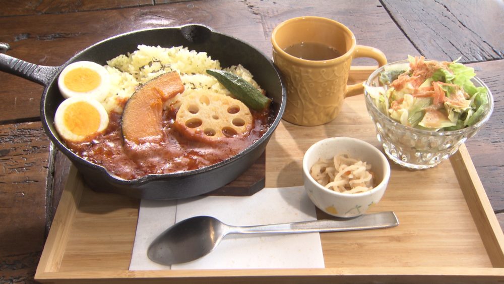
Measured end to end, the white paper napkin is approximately 14.1 cm.
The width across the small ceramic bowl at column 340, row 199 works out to 6.5 cm.
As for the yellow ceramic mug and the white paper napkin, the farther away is the yellow ceramic mug.
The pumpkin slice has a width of 3.1 cm.
